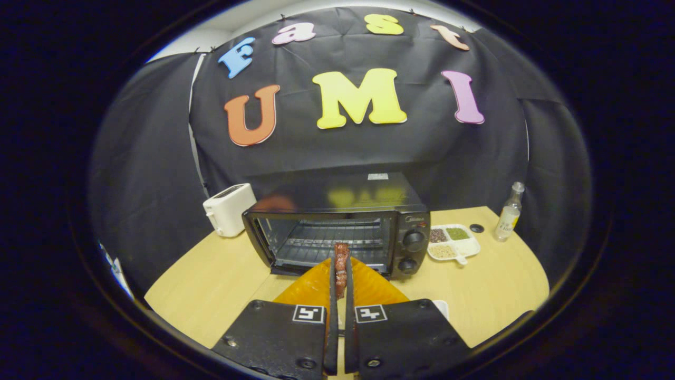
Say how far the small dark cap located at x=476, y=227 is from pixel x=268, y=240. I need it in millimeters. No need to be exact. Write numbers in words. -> Six hundred six millimetres.
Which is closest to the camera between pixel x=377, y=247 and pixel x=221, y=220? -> Pixel x=377, y=247.
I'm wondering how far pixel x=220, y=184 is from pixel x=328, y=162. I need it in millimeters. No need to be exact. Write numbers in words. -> Six hundred forty-two millimetres.
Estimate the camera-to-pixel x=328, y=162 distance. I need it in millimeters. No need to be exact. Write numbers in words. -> Six hundred sixty-four millimetres.
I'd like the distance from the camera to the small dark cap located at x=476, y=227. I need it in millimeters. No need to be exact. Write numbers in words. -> Four hundred eleven millimetres.
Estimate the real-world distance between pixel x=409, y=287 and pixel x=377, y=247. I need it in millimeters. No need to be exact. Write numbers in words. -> One hundred thirty-six millimetres.
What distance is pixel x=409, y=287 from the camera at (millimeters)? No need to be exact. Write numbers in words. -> Two hundred eighty-one millimetres.
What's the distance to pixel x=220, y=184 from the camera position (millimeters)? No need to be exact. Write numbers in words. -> Seven hundred sixty-eight millimetres.
